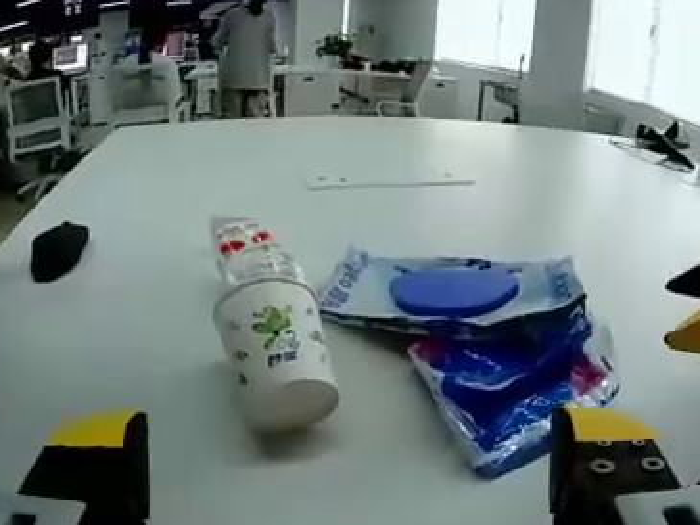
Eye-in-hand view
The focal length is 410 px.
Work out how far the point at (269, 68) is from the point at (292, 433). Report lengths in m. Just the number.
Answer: 2.940
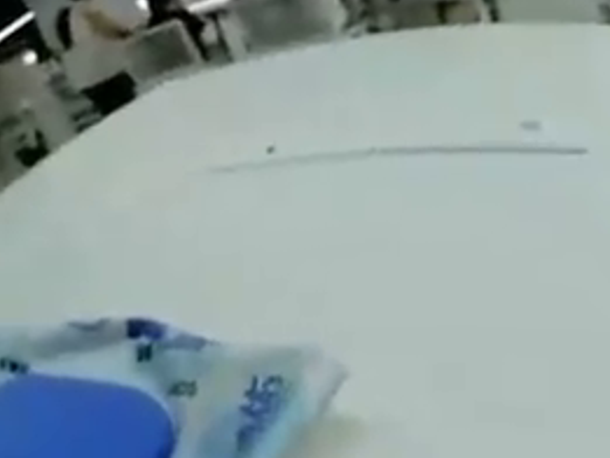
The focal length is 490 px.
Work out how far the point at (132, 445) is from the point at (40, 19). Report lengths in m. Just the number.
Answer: 5.109
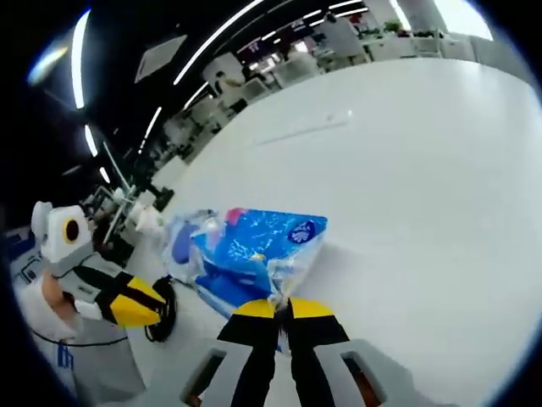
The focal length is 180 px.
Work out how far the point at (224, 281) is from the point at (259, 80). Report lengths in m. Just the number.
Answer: 2.919
